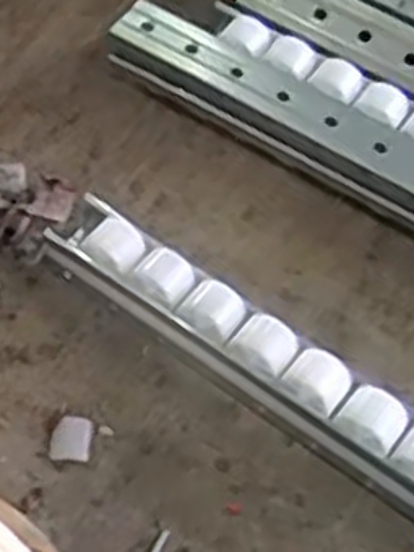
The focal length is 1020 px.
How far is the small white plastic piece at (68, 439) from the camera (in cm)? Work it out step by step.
Edges: (70, 415), (70, 461)
Physical span ≈ 2.6 cm
Span in pixels = 461 − 415 = 46 px
Distance from the camera = focal length × physical span / span in pixels = 1020 × 2.6 / 46 = 57.7 cm
